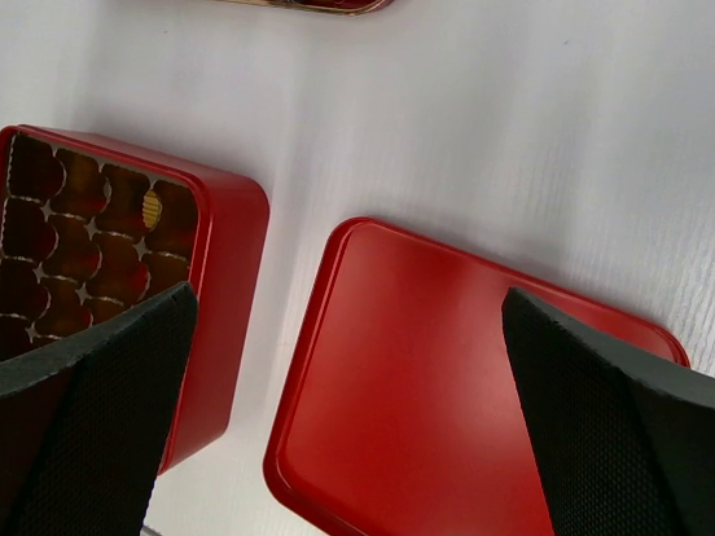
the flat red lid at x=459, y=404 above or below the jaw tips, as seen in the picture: below
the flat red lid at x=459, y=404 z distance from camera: 26.9 cm
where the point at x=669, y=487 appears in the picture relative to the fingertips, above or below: below
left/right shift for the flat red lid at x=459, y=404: right 5.7 cm
